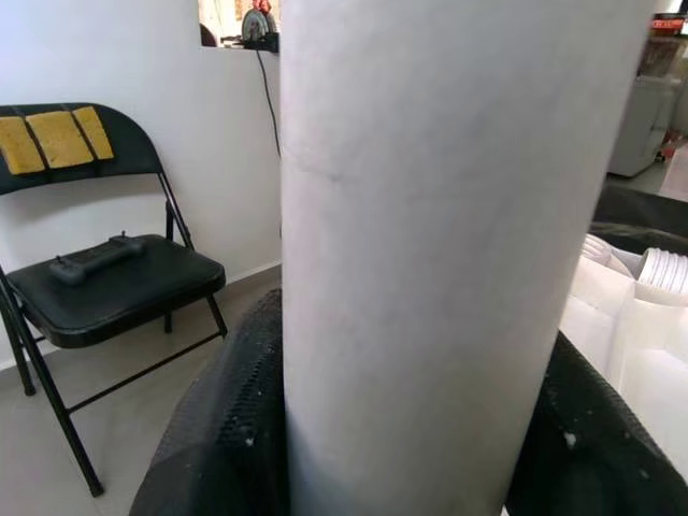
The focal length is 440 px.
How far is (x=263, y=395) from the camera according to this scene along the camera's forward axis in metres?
0.062

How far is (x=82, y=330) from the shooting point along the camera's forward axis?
0.828 metres

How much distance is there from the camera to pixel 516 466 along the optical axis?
66 mm

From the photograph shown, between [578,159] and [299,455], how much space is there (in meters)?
0.054

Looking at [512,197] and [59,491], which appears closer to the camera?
[512,197]

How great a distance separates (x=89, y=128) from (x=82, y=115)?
0.030 m

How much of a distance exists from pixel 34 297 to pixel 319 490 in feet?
3.398

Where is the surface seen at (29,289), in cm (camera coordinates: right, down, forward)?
(-65.8, 7.5, 89.9)

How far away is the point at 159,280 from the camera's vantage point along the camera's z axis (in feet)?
3.155

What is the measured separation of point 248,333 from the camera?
72 mm

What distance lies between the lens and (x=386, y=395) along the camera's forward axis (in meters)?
0.055

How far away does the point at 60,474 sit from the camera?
876 millimetres

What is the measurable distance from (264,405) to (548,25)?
0.058m

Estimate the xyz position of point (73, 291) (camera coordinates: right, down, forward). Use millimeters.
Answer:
(-566, 79, 900)

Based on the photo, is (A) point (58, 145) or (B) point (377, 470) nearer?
(B) point (377, 470)

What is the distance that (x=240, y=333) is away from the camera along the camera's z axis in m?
0.073
